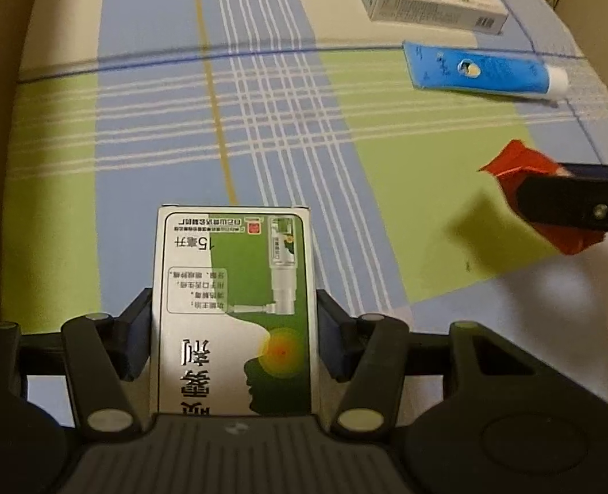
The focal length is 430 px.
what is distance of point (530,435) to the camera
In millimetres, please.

57 millimeters.

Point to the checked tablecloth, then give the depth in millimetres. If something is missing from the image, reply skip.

(156,71), 233 millimeters

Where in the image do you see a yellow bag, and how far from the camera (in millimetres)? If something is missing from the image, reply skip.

skip

